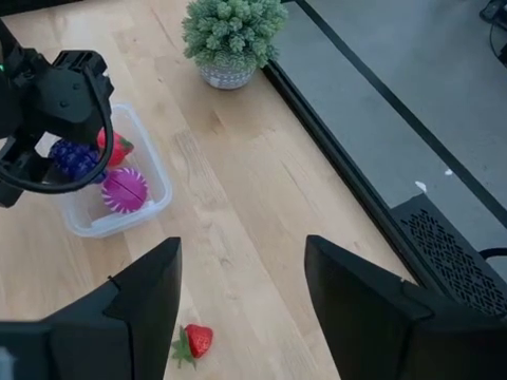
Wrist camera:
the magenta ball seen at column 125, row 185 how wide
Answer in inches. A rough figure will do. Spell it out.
Two inches.
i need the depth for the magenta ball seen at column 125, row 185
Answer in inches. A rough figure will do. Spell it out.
Sixteen inches.
